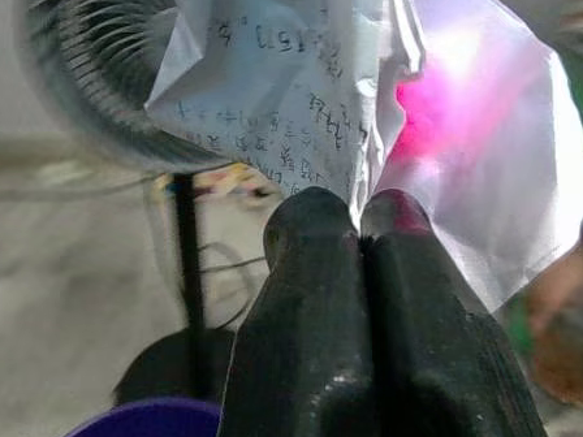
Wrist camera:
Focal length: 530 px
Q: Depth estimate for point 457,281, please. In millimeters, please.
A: Approx. 69 millimetres
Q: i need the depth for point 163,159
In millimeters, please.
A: Approx. 519 millimetres
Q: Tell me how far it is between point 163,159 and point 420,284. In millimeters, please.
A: Approx. 478 millimetres
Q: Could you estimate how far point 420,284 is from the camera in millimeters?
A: Approx. 67 millimetres
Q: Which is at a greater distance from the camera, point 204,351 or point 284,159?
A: Point 204,351
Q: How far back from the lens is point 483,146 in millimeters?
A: Approx. 109 millimetres
